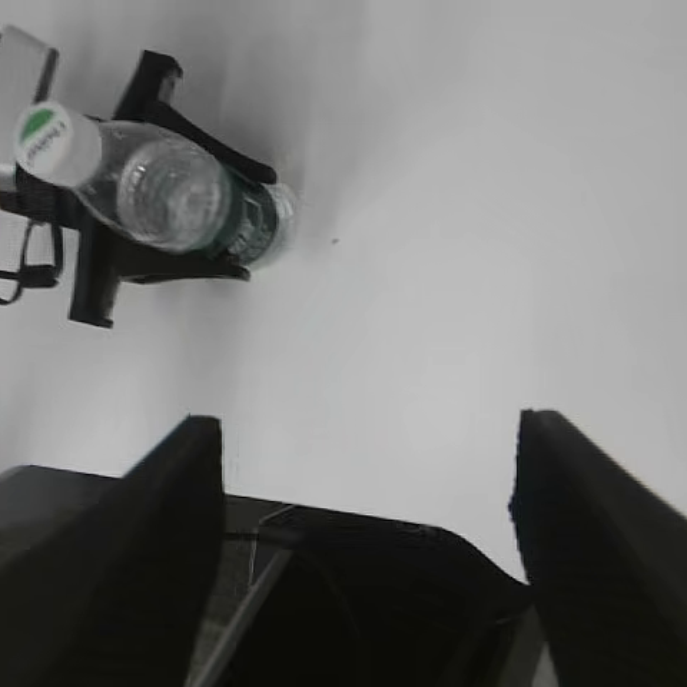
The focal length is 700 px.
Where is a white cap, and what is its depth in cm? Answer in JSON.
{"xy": [56, 142], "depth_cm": 30.3}
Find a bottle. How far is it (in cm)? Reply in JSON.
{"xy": [235, 221], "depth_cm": 38.5}
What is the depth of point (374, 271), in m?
0.427
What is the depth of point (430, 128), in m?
0.410
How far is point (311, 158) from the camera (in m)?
0.438
